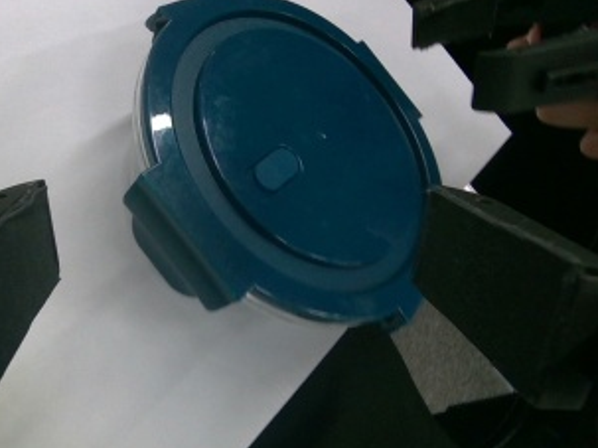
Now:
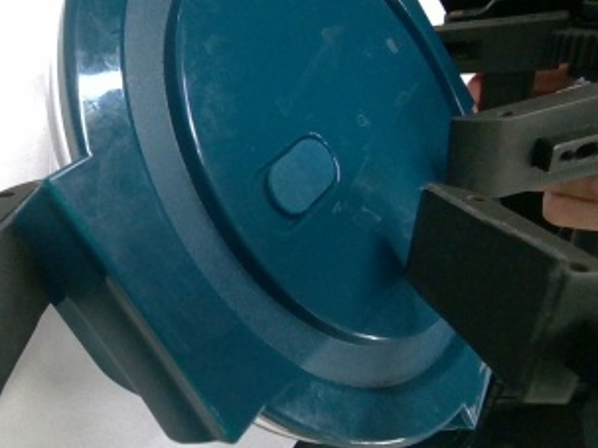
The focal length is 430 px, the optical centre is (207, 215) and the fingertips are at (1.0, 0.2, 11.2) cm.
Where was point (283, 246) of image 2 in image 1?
[265, 207]
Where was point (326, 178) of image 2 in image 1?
[292, 170]
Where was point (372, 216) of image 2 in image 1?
[329, 188]
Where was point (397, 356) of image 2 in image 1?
[351, 275]
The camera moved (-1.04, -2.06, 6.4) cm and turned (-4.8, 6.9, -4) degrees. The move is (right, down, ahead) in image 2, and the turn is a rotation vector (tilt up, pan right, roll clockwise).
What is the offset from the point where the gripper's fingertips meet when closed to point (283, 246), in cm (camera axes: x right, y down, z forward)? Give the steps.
Same point in image 1: (265, 207)
Lens distortion: small
Corrected for the turn = (265, 207) rotated by (4.8, -6.9, 4) degrees = (215, 173)
Shift in y = 173 − 246 = -73 px
Pixels from centre = 173 − 215 = -42 px
Depth = (focal length × move down − pixels from centre × move ahead) ÷ shift = (430 × (-2.06) − (-42) × 6.4) ÷ (-73) = (-885.8 − (-268.8)) ÷ (-73) = -617 ÷ (-73) = 8.5 cm
Right of the camera = (x − centre x) × depth ÷ focal length = (283 − 207) × 8.5 ÷ 430 = 1.5 cm
Down from the camera = (y − centre y) × depth ÷ focal length = (246 − 215) × 8.5 ÷ 430 = 0.6 cm
Offset = (right, down, depth) − fingertips = (1.5, 0.6, 8.5) − (1.0, 0.2, 11.2) = (0.5, 0.4, -2.7) cm
Between the fingers? maybe
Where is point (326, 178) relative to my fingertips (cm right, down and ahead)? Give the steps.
Same point in image 1: (292, 170)
Lens distortion: small
Corrected for the turn = (292, 170) rotated by (4.8, -6.9, 4) degrees = (244, 138)
Shift in x = 244 − 326 = -82 px
Pixels from centre = 244 − 207 = 37 px
Depth = (focal length × move right − pixels from centre × move ahead) ÷ shift = (430 × (-1.04) − 37 × 6.4) ÷ (-82) = (-447.2 − 236.8) ÷ (-82) = -684 ÷ (-82) = 8.3 cm
Right of the camera = (x − centre x) × depth ÷ focal length = (326 − 207) × 8.3 ÷ 430 = 2.3 cm
Down from the camera = (y − centre y) × depth ÷ focal length = (178 − 215) × 8.3 ÷ 430 = -0.7 cm
Offset = (right, down, depth) − fingertips = (2.3, -0.7, 8.3) − (1.0, 0.2, 11.2) = (1.3, -0.9, -2.9) cm
Between the fingers? maybe
